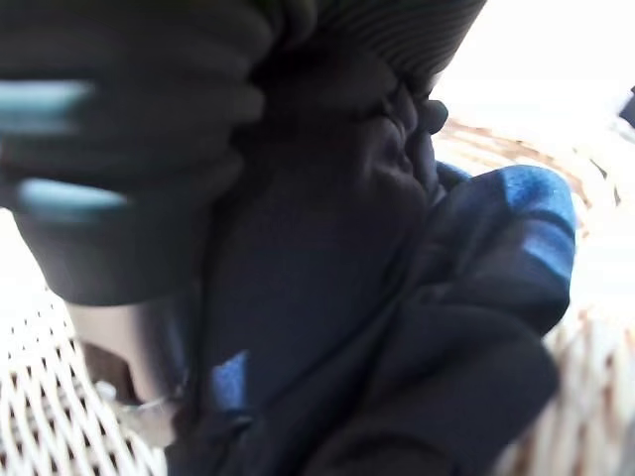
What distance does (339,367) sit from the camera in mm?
77

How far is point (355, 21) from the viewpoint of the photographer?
85mm

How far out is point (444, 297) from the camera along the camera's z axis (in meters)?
0.082

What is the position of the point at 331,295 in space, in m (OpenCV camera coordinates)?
(0.007, 0.011, 0.079)

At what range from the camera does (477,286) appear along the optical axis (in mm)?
83

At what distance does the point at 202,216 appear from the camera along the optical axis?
68mm

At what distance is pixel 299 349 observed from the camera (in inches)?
3.02

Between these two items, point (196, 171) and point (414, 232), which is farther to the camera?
point (414, 232)

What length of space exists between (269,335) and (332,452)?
2.9 cm

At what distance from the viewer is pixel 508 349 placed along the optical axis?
0.242 ft

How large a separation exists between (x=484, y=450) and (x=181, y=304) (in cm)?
7.2

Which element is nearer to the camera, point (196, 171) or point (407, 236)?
point (196, 171)

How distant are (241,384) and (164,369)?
1.9cm

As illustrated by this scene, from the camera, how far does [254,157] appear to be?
0.077 m

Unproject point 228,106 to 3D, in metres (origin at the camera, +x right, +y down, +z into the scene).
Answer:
(-0.014, -0.028, 0.059)

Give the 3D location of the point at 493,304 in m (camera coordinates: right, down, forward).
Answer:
(0.049, 0.013, 0.081)

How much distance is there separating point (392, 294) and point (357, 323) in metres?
0.013

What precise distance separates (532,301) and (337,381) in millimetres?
54

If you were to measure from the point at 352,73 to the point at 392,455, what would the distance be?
9.4 centimetres

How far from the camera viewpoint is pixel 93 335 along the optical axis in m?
0.071
